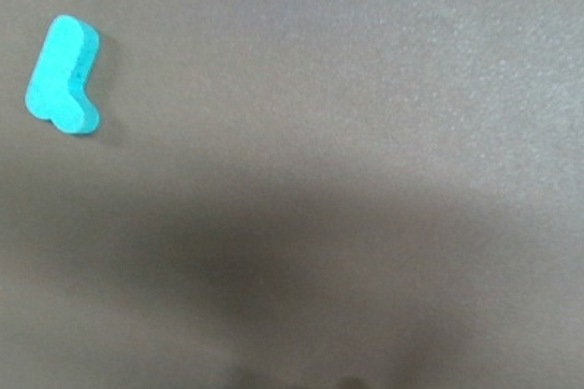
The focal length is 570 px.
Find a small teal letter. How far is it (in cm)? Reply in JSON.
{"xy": [65, 75], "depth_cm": 13.8}
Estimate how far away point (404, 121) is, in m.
0.14
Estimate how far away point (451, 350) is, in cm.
15.1
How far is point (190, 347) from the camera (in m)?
0.16
